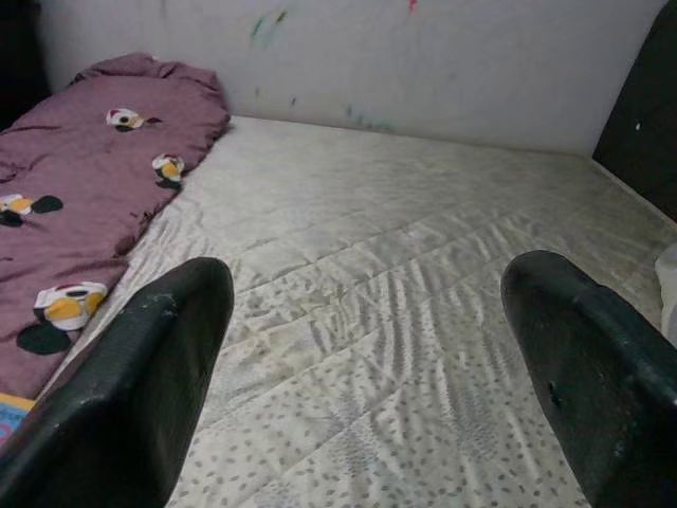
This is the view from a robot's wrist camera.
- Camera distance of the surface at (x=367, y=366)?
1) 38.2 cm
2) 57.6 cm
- 2
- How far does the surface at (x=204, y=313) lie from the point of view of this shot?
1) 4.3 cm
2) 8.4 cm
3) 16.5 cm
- 2
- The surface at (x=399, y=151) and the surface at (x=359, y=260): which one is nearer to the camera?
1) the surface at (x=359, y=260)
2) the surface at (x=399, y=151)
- 1
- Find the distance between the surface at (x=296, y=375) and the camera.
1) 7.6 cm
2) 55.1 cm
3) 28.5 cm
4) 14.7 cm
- 2
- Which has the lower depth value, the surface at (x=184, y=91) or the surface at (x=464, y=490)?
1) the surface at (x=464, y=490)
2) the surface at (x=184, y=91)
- 1
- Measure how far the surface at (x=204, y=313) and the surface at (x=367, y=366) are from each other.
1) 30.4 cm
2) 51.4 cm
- 2
